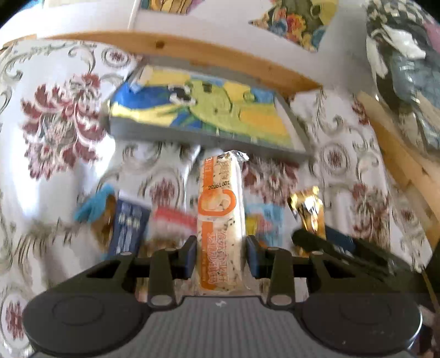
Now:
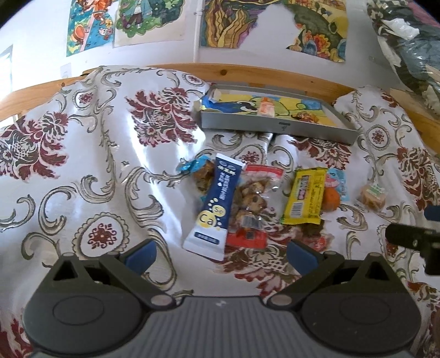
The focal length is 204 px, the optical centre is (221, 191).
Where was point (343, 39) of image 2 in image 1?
[323, 26]
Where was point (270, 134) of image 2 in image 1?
[197, 149]
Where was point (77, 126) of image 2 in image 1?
out of view
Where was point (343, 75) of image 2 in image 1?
[310, 65]
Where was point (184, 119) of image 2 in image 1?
[88, 127]
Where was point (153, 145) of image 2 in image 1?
[47, 176]
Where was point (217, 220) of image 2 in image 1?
hidden
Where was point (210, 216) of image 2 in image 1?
hidden
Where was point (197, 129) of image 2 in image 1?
[105, 137]
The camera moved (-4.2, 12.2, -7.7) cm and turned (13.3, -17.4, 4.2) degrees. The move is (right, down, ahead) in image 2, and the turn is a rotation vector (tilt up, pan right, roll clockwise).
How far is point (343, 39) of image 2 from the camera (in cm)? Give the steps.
Match in image 1: (323, 26)
Lens distortion: too large to triangulate
Depth by eye ≈ 48.8 cm
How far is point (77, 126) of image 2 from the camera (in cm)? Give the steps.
Match in image 1: out of view, so can't triangulate
Depth by eye ≈ 28.5 cm
